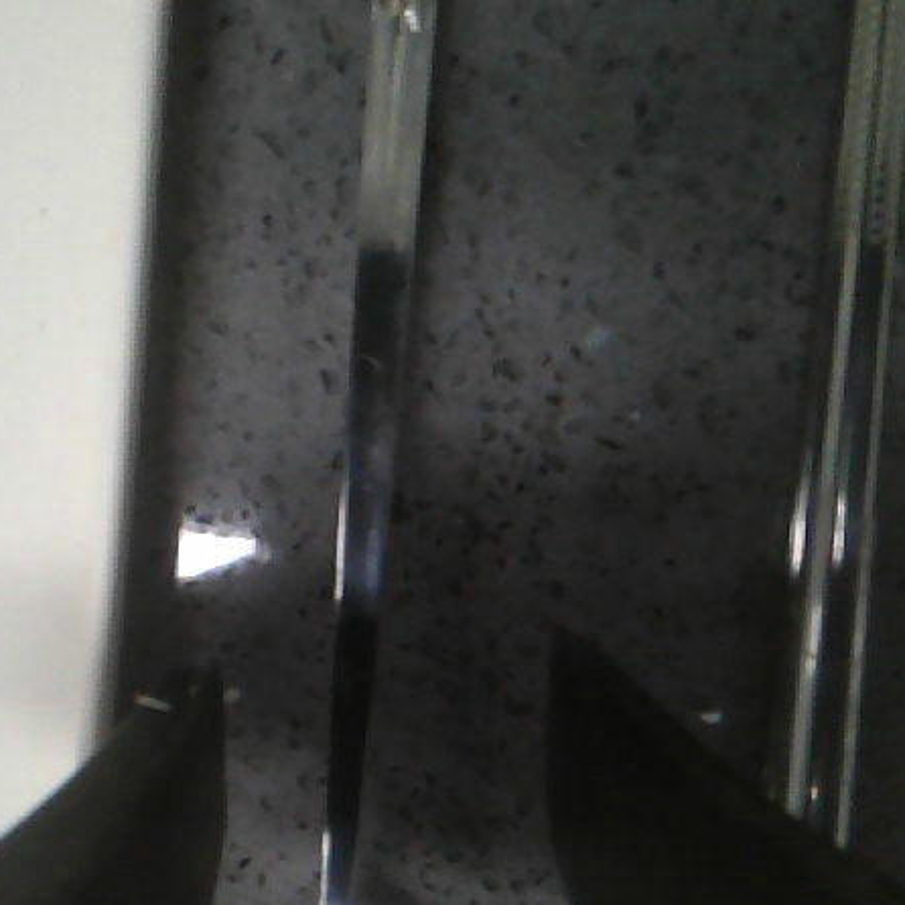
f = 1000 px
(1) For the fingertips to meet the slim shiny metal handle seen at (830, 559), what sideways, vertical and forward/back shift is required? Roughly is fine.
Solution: 6 cm to the right, then 1 cm up, then 3 cm forward.
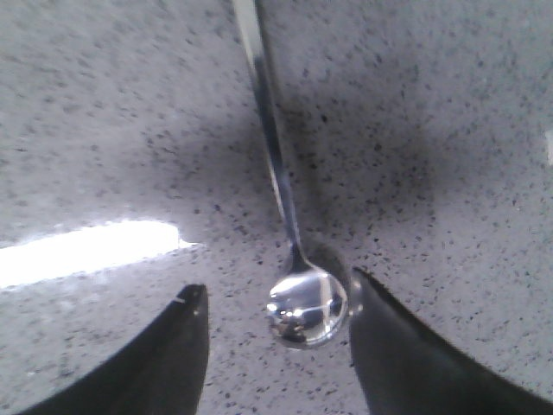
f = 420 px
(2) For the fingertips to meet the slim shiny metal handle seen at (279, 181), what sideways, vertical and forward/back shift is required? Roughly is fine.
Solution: 0 cm to the left, then 1 cm up, then 8 cm forward.
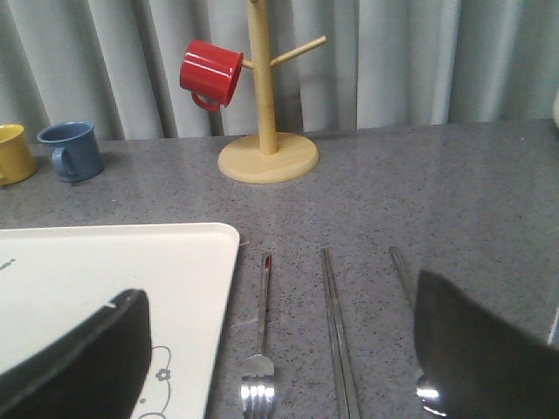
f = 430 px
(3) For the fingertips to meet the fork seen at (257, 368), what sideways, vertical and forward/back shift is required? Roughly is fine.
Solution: 2 cm to the left, then 17 cm down, then 17 cm forward.
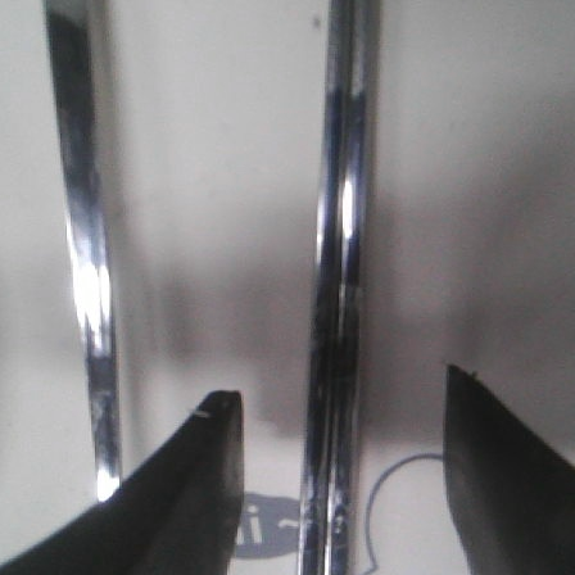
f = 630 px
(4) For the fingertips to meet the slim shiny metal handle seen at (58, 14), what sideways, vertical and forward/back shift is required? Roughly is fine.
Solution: 5 cm to the left, then 7 cm up, then 3 cm forward.
